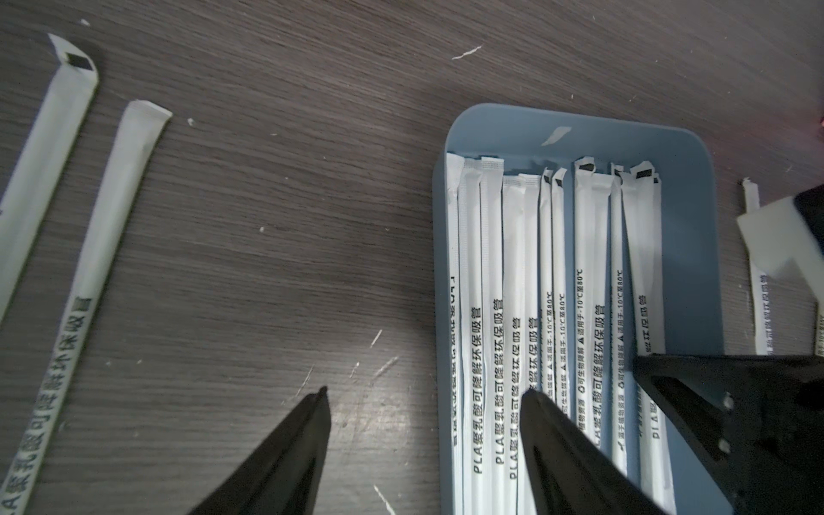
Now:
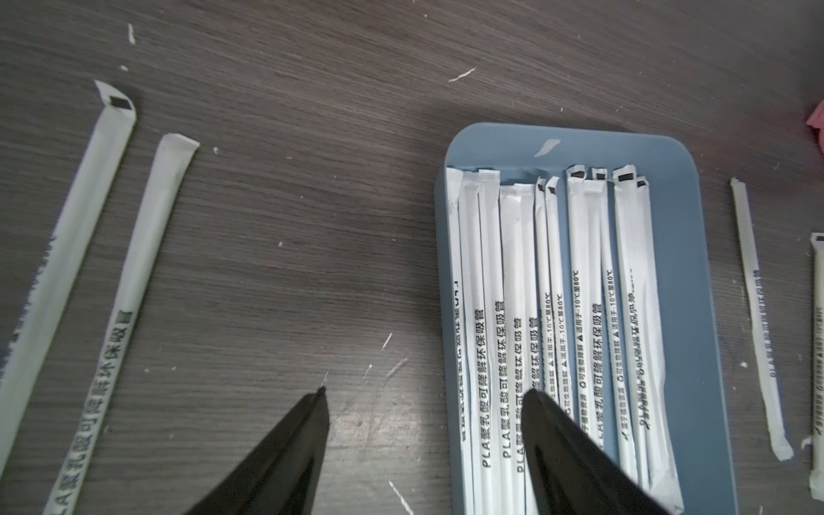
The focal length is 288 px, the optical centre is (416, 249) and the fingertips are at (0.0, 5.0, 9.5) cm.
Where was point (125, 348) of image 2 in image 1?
[84, 338]
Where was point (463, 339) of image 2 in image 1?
[458, 338]
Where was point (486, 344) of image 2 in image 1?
[482, 344]
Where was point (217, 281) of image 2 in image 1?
[190, 267]
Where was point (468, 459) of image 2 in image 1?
[458, 465]
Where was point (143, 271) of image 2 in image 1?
[105, 253]
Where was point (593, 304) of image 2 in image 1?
[596, 305]
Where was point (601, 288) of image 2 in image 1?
[607, 289]
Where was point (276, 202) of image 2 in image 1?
[258, 183]
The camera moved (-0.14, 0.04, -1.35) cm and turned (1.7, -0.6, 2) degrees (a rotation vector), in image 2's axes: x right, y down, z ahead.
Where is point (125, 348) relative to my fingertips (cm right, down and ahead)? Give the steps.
Same point in image 1: (84, 338)
Lens distortion: small
Corrected for the turn = (84, 338) rotated by (-1.7, 0.6, -2) degrees = (91, 358)
Parallax in x = 91 - 125 = -34 px
Pixels from centre = 91 - 416 = -325 px
Depth = (focal length * move right - pixels from centre * move ahead) / parallax = (288 * (-0.14) - (-325) * (-1.35)) / (-34) = (-40.32 - 438.75) / (-34) = -479.07 / (-34) = 14.1 cm
Right of the camera ~ -14.3 cm
Down from the camera ~ 4.5 cm
From the fingertips = (right, down, depth) - fingertips = (-14.3, 4.5, 14.1) - (0.0, 5.0, 9.5) = (-14.3, -0.5, 4.6) cm
Would closing now pinch that exact spot? no
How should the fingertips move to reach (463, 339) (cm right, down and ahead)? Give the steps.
Same point in image 1: (458, 338)
Lens distortion: small
Corrected for the turn = (458, 338) rotated by (-1.7, 0.6, -2) degrees = (465, 346)
Parallax in y = 346 - 339 = 7 px, too small to triangulate
Depth ~ 17.8 cm
Right of the camera ~ 2.9 cm
Down from the camera ~ 5.2 cm
From the fingertips = (right, down, depth) - fingertips = (2.9, 5.2, 17.8) - (0.0, 5.0, 9.5) = (2.9, 0.2, 8.3) cm
Would closing now pinch that exact spot? no
